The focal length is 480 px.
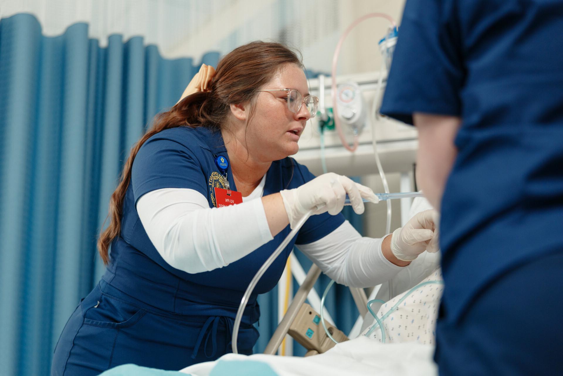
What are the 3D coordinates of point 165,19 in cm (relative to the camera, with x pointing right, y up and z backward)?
(-50, 73, -206)

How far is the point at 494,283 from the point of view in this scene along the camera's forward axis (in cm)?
42

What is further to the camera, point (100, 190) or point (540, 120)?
point (100, 190)

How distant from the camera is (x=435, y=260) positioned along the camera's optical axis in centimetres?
130

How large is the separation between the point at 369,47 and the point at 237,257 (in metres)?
1.93

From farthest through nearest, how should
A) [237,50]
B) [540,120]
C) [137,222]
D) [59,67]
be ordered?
[59,67] → [237,50] → [137,222] → [540,120]

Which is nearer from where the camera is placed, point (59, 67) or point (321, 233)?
point (321, 233)

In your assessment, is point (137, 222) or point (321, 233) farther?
point (321, 233)

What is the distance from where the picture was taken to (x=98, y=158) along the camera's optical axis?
6.29ft

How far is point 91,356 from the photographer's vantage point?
1170 mm

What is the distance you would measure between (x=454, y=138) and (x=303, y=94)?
93cm

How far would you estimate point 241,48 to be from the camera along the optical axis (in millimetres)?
1439

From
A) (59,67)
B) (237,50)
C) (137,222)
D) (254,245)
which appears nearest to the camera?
(254,245)

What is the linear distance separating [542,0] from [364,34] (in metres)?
2.27

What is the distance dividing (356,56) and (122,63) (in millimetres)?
1278

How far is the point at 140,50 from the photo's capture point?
196 centimetres

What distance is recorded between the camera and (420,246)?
1244 mm

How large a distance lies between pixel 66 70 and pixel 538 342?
1.90 meters

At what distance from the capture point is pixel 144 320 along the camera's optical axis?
47.3 inches

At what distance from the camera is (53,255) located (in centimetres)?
178

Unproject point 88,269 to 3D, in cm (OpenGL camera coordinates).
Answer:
(-74, -31, -185)

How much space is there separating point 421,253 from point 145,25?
1467mm

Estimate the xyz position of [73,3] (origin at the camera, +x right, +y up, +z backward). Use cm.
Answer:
(-82, 73, -190)
